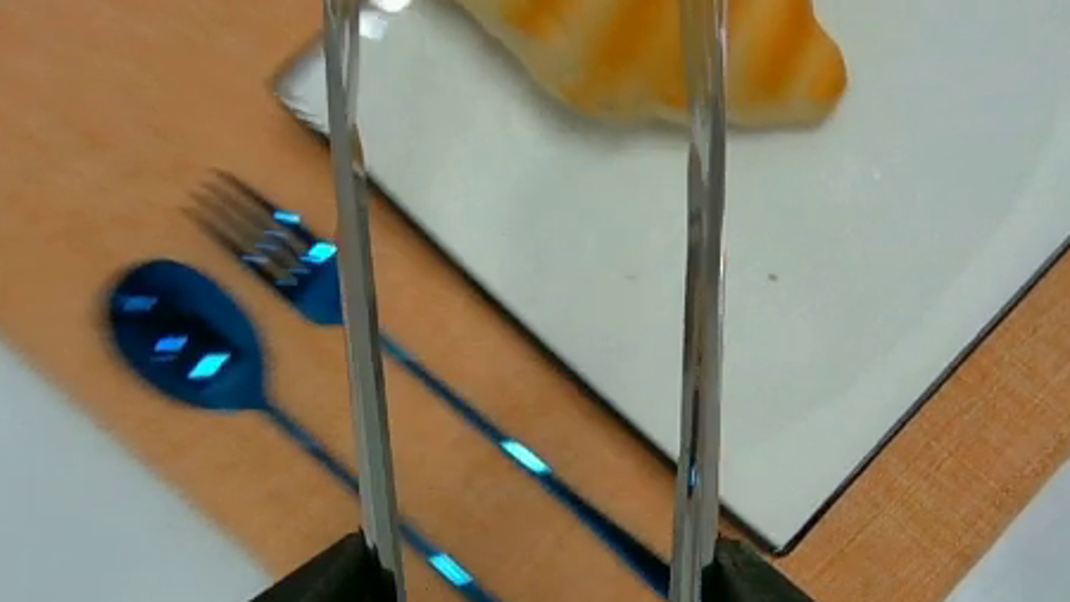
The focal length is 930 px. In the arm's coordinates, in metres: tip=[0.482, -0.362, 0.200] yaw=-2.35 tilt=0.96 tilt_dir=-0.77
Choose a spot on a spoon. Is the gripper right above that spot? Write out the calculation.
Spoon: pixel (196, 334)
Where the gripper would land: (575, 538)
Error right in the image ≈ -0.126 m
Error up in the image ≈ 0.069 m
Image right, in the arm's axes = (cos(yaw), sin(yaw)) = (cos(-2.35), sin(-2.35)) = (-0.703, -0.711)
Image up, in the arm's axes = (-sin(yaw), cos(yaw)) = (0.711, -0.703)
Move = error right × image right + error up × image up = -0.126 × (-0.703, -0.711) + 0.069 × (0.711, -0.703) = (0.138, 0.041) m
Goal = tip + move = (0.482, -0.362) + (0.138, 0.041) = (0.620, -0.321) m
Distance to move = √(0.138² + 0.041²) = 0.144 m
Lined up (within 0.02 m)? 0.144 ≥ 0.02, so no
